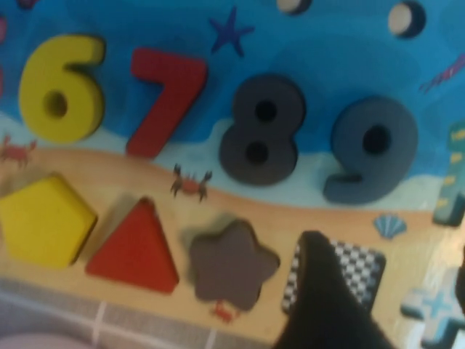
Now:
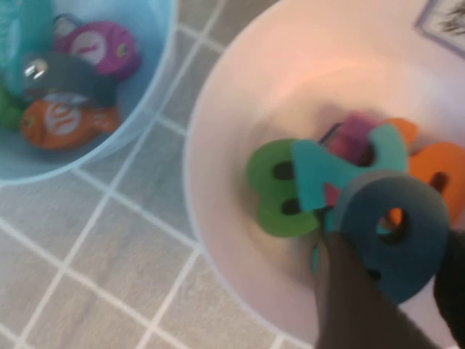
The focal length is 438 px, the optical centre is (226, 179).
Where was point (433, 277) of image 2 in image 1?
on the gripper
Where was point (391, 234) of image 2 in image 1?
moved
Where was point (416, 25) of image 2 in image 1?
out of view
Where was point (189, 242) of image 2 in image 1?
out of view
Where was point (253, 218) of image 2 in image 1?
out of view
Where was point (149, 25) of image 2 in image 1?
out of view
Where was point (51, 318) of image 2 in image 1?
out of view
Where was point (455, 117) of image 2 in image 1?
out of view
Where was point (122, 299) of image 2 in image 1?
out of view
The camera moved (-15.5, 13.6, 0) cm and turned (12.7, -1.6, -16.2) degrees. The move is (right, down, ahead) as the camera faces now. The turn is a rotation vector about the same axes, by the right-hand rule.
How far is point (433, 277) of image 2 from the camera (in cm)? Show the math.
Match in image 1: it moves with the camera, so can't triangulate
Estimated depth ≈ 11.6 cm
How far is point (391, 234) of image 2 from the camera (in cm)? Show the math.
Match in image 1: it moved, so can't triangulate
Estimated depth ≈ 12.0 cm
